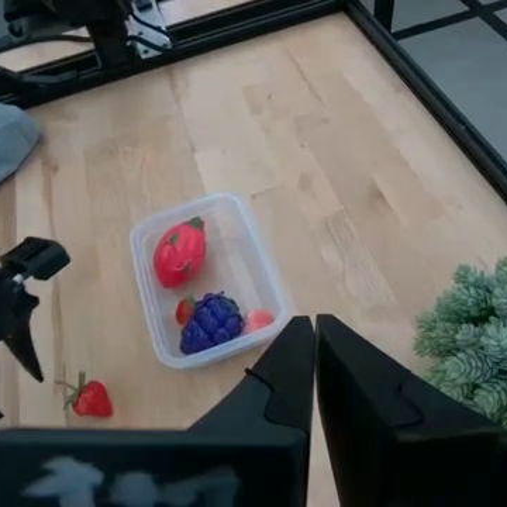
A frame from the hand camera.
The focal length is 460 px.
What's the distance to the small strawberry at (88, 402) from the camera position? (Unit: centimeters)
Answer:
39.9
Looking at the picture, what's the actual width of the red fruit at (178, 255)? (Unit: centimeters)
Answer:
5.1
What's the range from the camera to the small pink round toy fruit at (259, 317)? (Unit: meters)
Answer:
0.419
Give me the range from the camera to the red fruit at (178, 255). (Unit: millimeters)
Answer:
451
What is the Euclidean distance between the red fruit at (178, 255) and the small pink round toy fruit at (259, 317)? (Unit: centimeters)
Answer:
10.4
